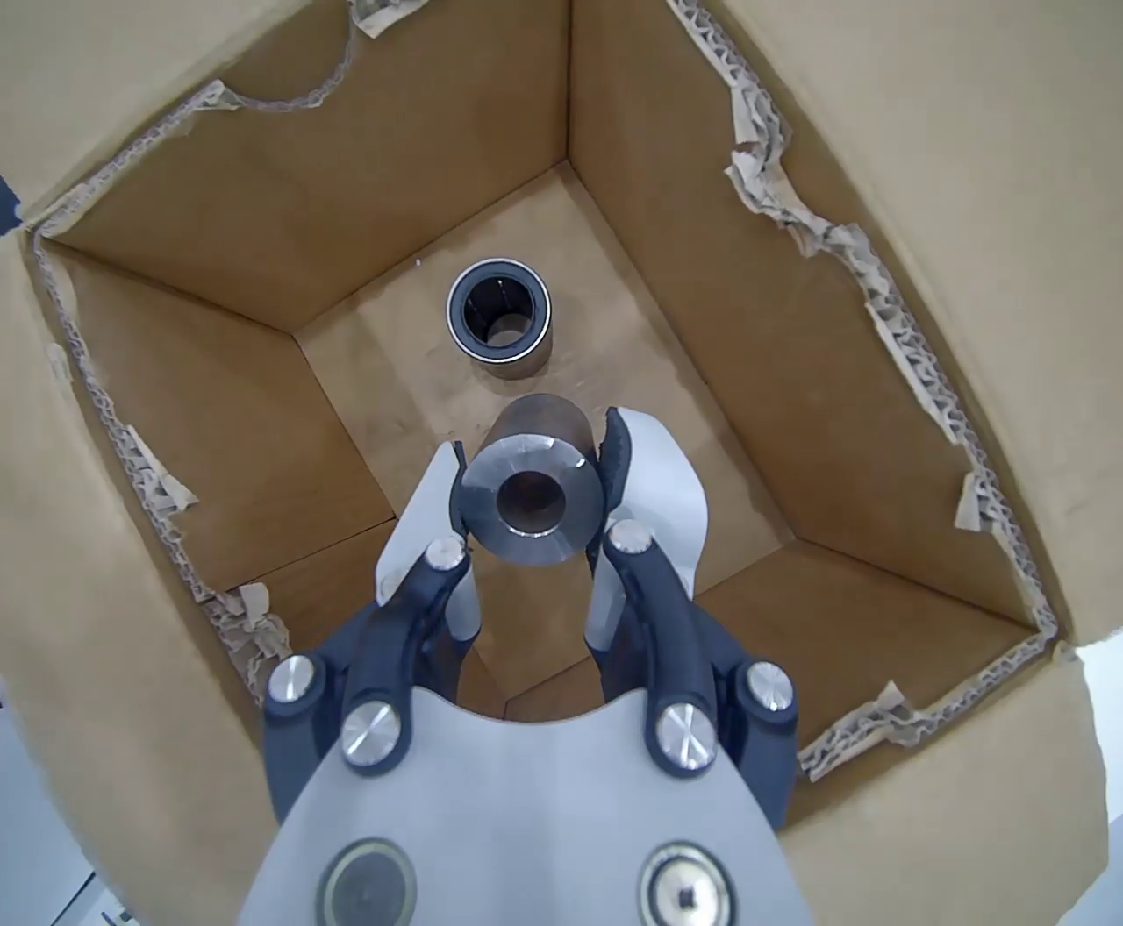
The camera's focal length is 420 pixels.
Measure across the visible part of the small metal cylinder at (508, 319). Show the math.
Real span ≈ 5.1 cm
Edge pixels: (447, 319), (551, 319)
Span in the image = 551 - 447 = 104 px
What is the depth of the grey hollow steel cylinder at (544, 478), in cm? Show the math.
Real span ≈ 3.3 cm
Edge pixels: (459, 495), (596, 469)
Span in the image = √((596 - 459)² + (495 - 469)²) = 139 px
Depth = focal length · real span / span in the image = 420 · 3.3 / 139 = 10.0 cm
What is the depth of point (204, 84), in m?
0.122
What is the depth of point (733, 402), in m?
0.245
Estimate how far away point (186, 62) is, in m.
0.117
